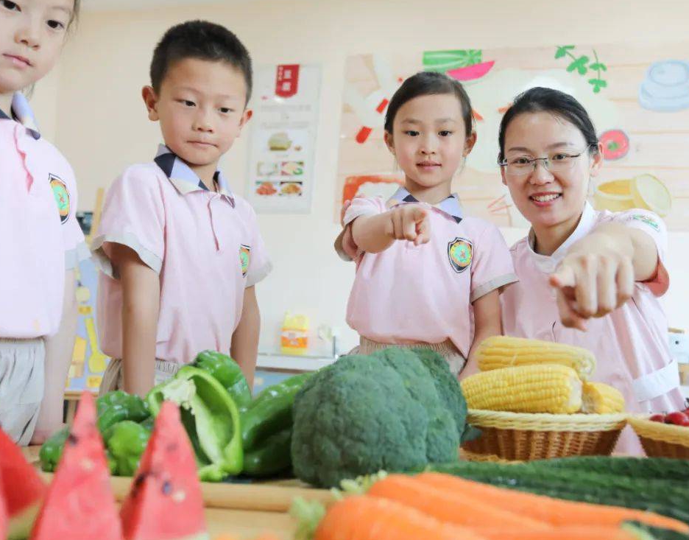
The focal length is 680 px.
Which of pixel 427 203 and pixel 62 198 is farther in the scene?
pixel 427 203

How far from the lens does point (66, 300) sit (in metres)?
1.38

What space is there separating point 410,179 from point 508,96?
240 centimetres

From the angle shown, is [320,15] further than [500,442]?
Yes

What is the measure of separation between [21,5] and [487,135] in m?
3.00

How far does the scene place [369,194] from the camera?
4.05 meters

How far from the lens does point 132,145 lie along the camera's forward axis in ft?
15.2

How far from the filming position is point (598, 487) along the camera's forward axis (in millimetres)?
605

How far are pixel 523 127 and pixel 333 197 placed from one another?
2639 mm

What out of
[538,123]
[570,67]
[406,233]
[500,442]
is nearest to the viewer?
[500,442]

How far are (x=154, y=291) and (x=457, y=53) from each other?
3041 millimetres

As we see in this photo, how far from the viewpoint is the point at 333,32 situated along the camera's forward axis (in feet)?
14.1

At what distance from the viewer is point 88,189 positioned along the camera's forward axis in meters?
4.72

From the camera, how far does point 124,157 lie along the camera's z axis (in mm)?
4647

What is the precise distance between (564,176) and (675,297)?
2281mm

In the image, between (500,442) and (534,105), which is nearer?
(500,442)

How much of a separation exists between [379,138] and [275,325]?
4.20ft

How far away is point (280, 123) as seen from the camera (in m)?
4.32

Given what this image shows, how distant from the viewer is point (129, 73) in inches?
187

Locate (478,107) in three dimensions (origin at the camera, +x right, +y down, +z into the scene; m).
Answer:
(0.76, -0.93, 3.89)

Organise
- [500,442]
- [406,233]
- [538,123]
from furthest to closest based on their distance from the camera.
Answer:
[538,123]
[406,233]
[500,442]

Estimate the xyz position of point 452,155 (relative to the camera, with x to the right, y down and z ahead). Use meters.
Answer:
(0.26, -0.27, 1.62)

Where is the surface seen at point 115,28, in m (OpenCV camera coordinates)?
(-1.59, -1.67, 4.81)
